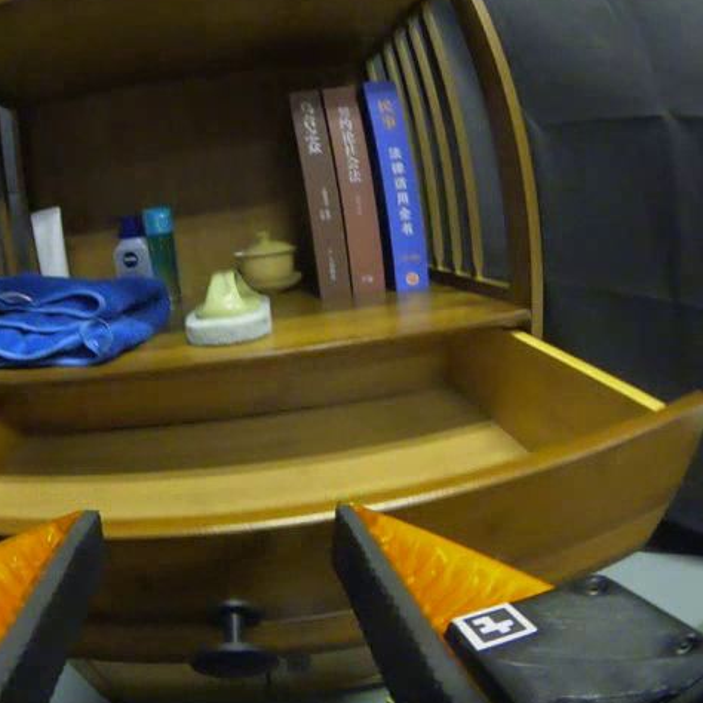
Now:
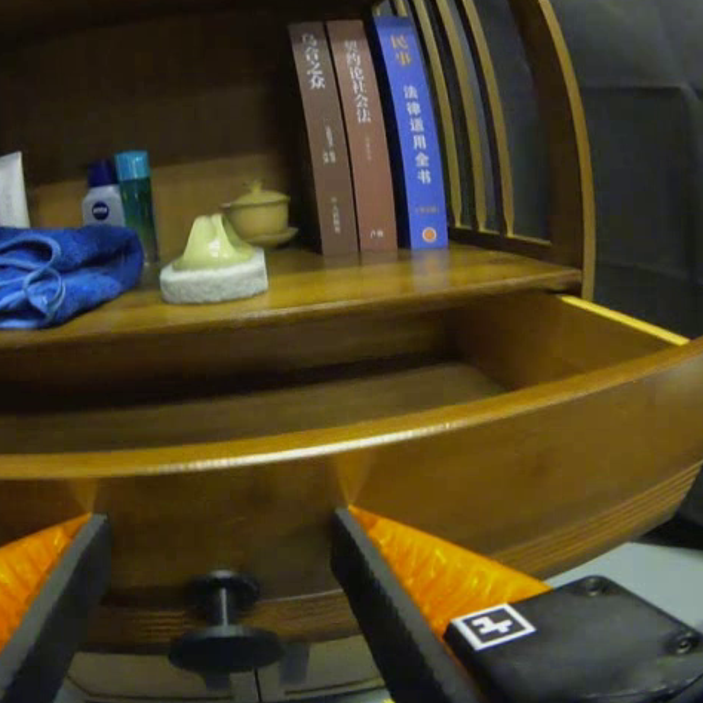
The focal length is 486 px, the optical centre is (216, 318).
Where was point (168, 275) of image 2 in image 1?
[191, 321]
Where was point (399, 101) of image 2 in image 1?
[385, 162]
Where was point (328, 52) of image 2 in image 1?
[323, 119]
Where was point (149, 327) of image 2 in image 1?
[178, 364]
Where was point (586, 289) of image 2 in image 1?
[536, 327]
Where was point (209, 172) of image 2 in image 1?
[224, 223]
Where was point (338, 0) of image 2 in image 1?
[336, 58]
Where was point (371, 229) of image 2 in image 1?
[362, 275]
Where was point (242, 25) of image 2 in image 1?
[250, 86]
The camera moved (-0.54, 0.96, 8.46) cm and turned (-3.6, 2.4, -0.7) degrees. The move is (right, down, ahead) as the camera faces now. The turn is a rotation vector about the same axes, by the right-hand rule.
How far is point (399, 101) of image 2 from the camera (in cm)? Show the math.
In image 1: (385, 162)
Lens distortion: too large to triangulate
Estimated depth: about 38.0 cm
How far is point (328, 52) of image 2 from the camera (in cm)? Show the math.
In image 1: (323, 119)
Lens distortion: too large to triangulate
Estimated depth: about 38.4 cm
